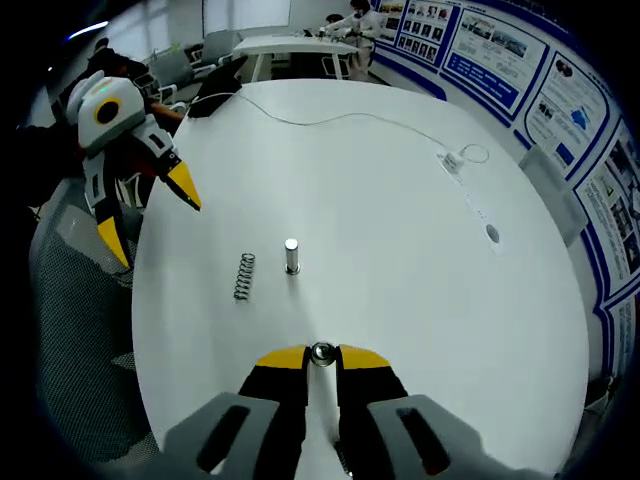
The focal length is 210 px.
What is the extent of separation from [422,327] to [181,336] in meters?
0.274

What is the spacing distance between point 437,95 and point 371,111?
2.462m

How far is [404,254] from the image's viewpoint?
0.852ft

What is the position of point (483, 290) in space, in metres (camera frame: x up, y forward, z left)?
(-0.066, 0.248, -0.243)

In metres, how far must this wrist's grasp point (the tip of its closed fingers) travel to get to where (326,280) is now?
0.109

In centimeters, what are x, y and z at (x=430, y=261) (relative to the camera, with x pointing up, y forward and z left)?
(-1.9, 26.0, -14.5)

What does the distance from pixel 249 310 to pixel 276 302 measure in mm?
30

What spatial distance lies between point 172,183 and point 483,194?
541 millimetres

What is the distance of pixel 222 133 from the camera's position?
34.8 centimetres

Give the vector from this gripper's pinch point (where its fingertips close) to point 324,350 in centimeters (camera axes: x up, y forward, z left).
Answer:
(-0.2, -0.5, 0.3)

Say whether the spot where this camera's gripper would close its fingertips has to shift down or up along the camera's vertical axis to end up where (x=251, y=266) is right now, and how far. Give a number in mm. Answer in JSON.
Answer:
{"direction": "up", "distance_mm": 40}

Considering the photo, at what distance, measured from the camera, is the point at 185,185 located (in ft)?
0.487

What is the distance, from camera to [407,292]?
235mm

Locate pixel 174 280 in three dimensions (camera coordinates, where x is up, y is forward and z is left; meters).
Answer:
(-0.040, 0.205, 0.178)

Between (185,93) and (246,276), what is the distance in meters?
2.211

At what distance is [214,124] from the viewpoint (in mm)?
367

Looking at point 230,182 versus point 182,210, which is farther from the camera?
point 230,182

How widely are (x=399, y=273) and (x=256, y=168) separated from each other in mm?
259

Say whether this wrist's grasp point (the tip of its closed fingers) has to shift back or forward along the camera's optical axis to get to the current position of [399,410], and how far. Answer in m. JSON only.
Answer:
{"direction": "back", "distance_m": 0.079}

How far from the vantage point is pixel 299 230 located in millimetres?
258

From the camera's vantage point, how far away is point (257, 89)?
1.580 ft

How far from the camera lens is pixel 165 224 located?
0.238 meters

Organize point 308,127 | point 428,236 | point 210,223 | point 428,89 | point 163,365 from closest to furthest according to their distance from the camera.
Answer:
point 163,365, point 210,223, point 428,236, point 308,127, point 428,89

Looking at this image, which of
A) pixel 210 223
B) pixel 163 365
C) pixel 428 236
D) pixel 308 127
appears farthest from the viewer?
pixel 308 127

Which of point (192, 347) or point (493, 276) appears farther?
point (493, 276)

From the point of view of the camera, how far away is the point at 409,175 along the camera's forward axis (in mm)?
340

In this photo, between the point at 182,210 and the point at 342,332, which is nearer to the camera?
the point at 342,332
